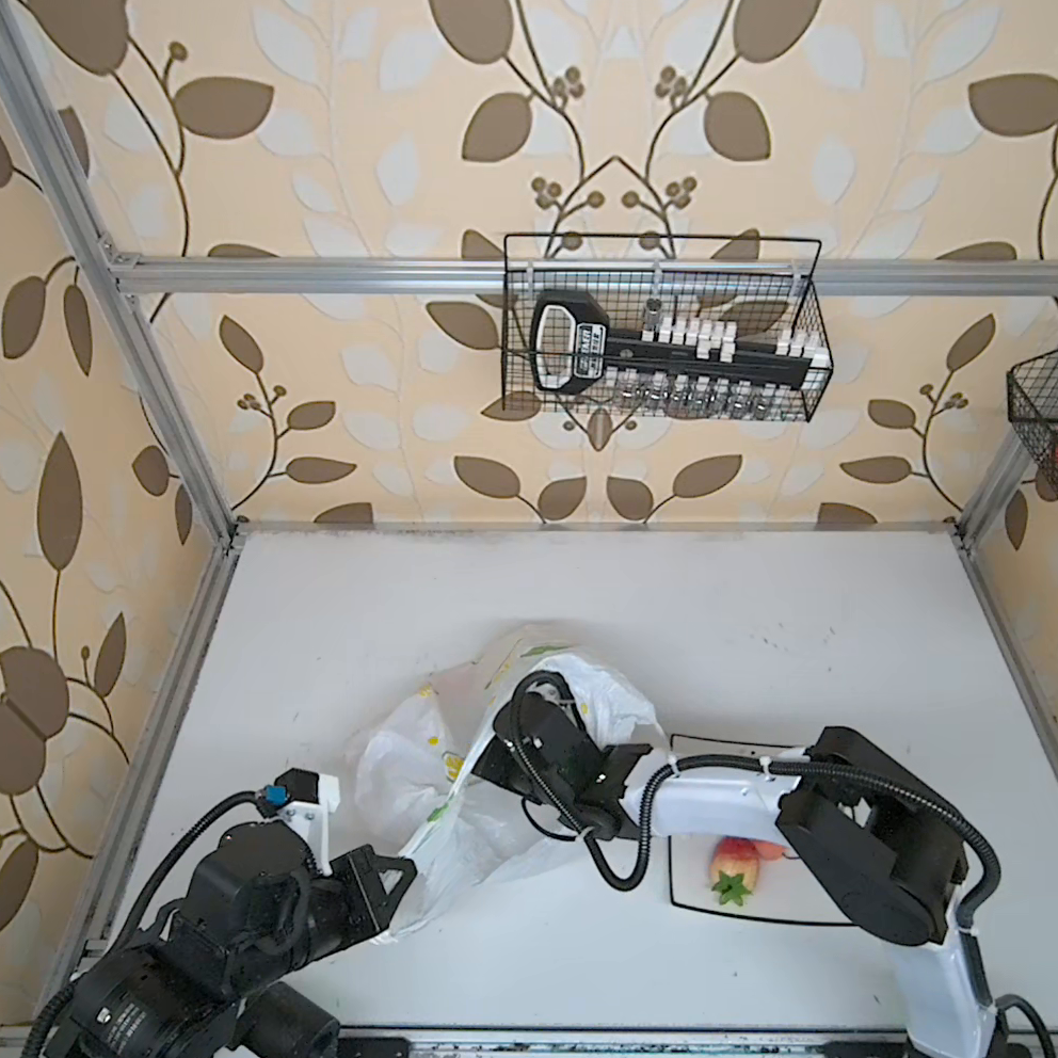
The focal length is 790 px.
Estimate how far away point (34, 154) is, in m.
0.82
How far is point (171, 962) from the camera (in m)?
0.52
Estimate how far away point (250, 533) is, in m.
1.25
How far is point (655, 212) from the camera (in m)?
0.89
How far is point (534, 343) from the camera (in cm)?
86.2
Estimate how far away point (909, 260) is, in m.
0.93
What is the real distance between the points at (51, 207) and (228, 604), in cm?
52.7
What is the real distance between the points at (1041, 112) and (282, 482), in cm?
105.1
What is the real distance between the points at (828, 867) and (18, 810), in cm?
78.9
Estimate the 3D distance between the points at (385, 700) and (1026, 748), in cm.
80.1
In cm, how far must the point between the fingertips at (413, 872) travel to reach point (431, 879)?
4.8
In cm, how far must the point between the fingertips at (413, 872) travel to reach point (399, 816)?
10.1
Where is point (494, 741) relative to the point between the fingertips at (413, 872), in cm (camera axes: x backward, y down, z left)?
-4.6, -10.9, -6.9
